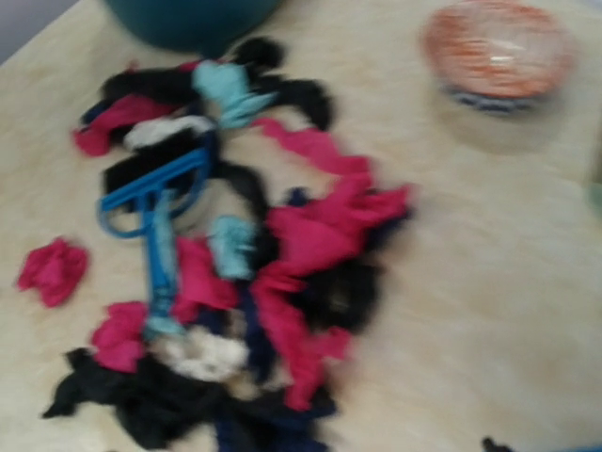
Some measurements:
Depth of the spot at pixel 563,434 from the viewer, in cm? 25.1 cm.
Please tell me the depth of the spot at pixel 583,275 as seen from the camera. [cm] 29.5 cm.
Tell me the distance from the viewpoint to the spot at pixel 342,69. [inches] 17.0 in.
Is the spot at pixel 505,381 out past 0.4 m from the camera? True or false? False.
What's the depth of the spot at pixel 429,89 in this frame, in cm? 40.0 cm.
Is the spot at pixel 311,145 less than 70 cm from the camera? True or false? True.
